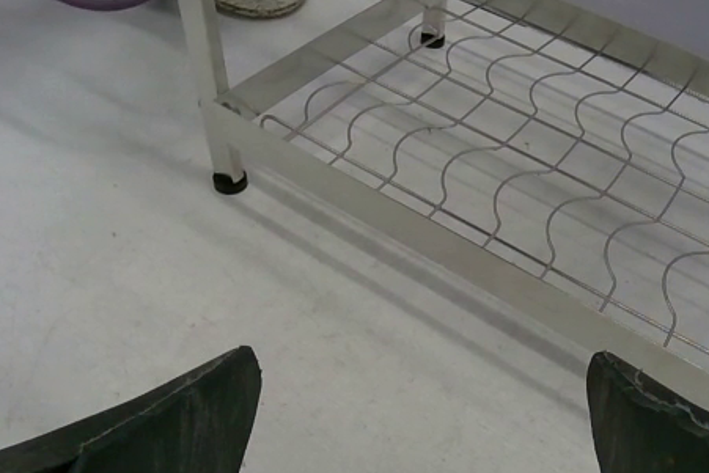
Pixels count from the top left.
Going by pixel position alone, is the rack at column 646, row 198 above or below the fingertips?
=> above
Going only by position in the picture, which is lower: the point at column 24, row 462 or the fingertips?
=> the point at column 24, row 462
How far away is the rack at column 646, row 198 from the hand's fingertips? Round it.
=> about 37 cm
